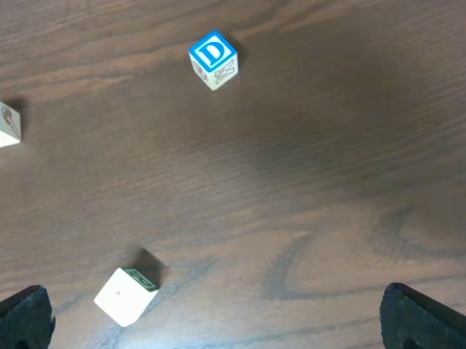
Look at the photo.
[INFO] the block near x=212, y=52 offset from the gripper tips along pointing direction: 22.5 cm
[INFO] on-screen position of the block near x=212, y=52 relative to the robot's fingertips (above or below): above
